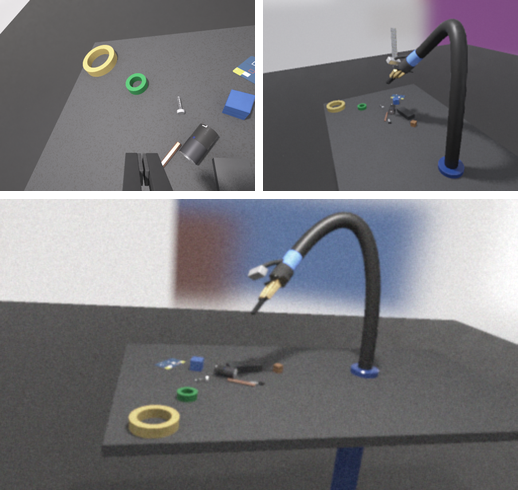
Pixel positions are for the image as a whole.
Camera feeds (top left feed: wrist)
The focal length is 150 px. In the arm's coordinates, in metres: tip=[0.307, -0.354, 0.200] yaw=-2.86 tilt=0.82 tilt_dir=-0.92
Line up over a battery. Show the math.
Battery: at (198, 143)
Going straight down, the gripper lands at: (172, 174)
Gap right in the image ~ 0.050 m
Gap up in the image ~ 0.043 m
Image right, in the arm's axes = (cos(yaw), sin(yaw)) = (cos(-2.86), sin(-2.86)) = (-0.961, -0.278)
Image up, in the arm's axes = (-sin(yaw), cos(yaw)) = (0.278, -0.961)
Move = gap right * image right + gap up * image up = 0.050 * (-0.961, -0.278) + 0.043 * (0.278, -0.961) = (-0.036, -0.055) m
Target = tip + move = (0.307, -0.354) + (-0.036, -0.055) = (0.271, -0.409) m
Length of the move = sqrt((-0.036)**2 + (-0.055)**2) = 0.066 m
Lined up before moving (within 0.02 m)? 0.066 >= 0.02, so no
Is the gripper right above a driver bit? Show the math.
Driver bit: at (170, 153)
Going straight down, the gripper lands at: (172, 174)
Gap right in the image ~ 0.002 m
Gap up in the image ~ 0.033 m
Image right, in the arm's axes = (cos(yaw), sin(yaw)) = (cos(-2.86), sin(-2.86)) = (-0.961, -0.278)
Image up, in the arm's axes = (-sin(yaw), cos(yaw)) = (0.278, -0.961)
Move = gap right * image right + gap up * image up = 0.002 * (-0.961, -0.278) + 0.033 * (0.278, -0.961) = (0.007, -0.032) m
Target = tip + move = (0.307, -0.354) + (0.007, -0.032) = (0.314, -0.386) m
Length of the move = sqrt(0.007**2 + (-0.032)**2) = 0.033 m
Lined up (within 0.02 m)? 0.033 >= 0.02, so no
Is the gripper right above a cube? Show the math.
Cube: at (238, 104)
Going straight down, the gripper lands at: (172, 174)
Gap right in the image ~ 0.124 m
Gap up in the image ~ 0.101 m
Image right, in the arm's axes = (cos(yaw), sin(yaw)) = (cos(-2.86), sin(-2.86)) = (-0.961, -0.278)
Image up, in the arm's axes = (-sin(yaw), cos(yaw)) = (0.278, -0.961)
Move = gap right * image right + gap up * image up = 0.124 * (-0.961, -0.278) + 0.101 * (0.278, -0.961) = (-0.091, -0.132) m
Target = tip + move = (0.307, -0.354) + (-0.091, -0.132) = (0.216, -0.486) m
Length of the move = sqrt((-0.091)**2 + (-0.132)**2) = 0.160 m
Lined up (within 0.02 m)? 0.160 >= 0.02, so no
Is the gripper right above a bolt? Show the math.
Bolt: at (180, 110)
Going straight down, the gripper lands at: (172, 174)
Gap right in the image ~ 0.032 m
Gap up in the image ~ 0.111 m
Image right, in the arm's axes = (cos(yaw), sin(yaw)) = (cos(-2.86), sin(-2.86)) = (-0.961, -0.278)
Image up, in the arm's axes = (-sin(yaw), cos(yaw)) = (0.278, -0.961)
Move = gap right * image right + gap up * image up = 0.032 * (-0.961, -0.278) + 0.111 * (0.278, -0.961) = (0.000, -0.116) m
Target = tip + move = (0.307, -0.354) + (0.000, -0.116) = (0.307, -0.470) m
Length of the move = sqrt(0.000**2 + (-0.116)**2) = 0.116 m
Lined up (within 0.02 m)? 0.116 >= 0.02, so no
